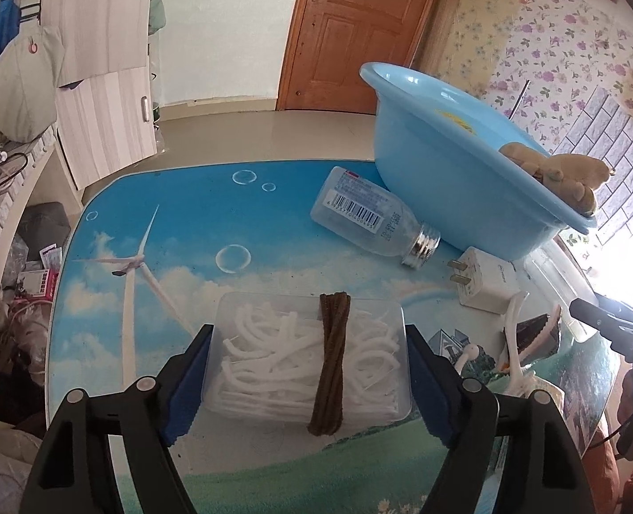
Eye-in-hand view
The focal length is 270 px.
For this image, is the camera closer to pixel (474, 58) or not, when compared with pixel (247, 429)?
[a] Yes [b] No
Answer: [b]
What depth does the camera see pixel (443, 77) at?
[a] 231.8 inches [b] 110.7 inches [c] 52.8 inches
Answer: [c]
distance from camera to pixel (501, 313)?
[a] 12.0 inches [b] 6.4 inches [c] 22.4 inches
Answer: [b]
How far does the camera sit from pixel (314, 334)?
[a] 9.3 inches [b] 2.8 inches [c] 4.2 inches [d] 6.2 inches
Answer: [c]
